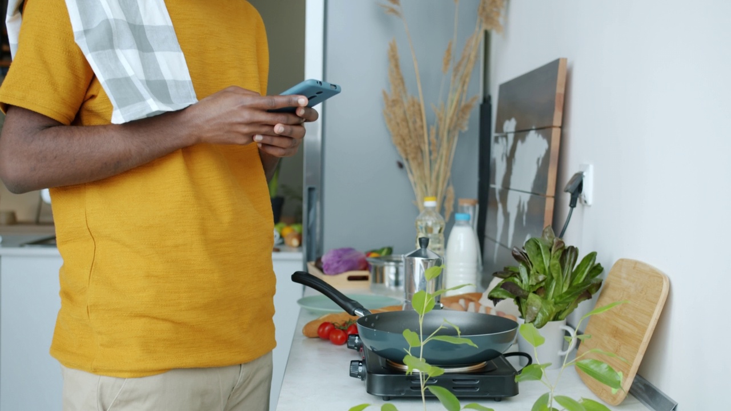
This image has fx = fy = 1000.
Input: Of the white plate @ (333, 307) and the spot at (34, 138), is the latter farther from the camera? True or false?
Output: False
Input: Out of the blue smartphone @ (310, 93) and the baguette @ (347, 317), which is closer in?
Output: The blue smartphone
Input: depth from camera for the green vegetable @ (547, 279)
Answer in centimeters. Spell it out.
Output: One hundred eighty-five centimetres
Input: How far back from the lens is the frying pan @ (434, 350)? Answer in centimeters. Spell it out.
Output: One hundred sixty-two centimetres
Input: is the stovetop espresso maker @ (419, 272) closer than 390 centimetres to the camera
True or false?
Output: True
